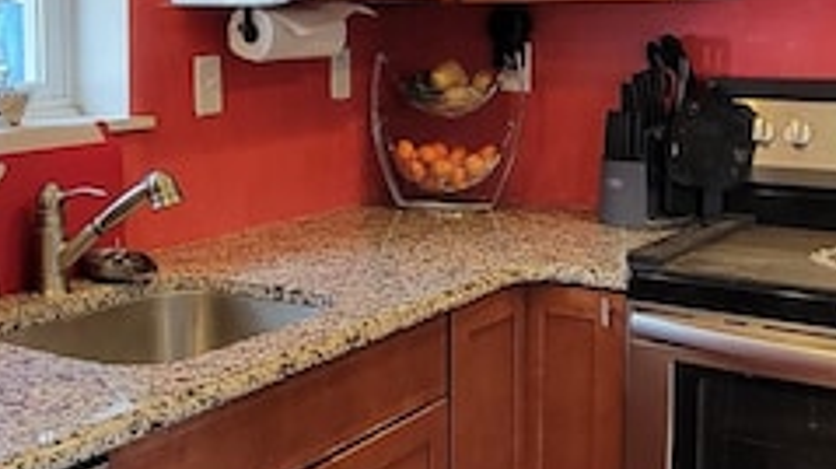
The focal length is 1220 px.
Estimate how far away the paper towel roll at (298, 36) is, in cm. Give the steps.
Edges: (226, 24), (369, 14)
Physical size ≈ 29.6 cm
Size in the image = √((369 - 226)² + (24 - 14)²) = 143 px
Depth = focal length × physical size / size in the image = 1220 × 29.6 / 143 = 252.5 cm
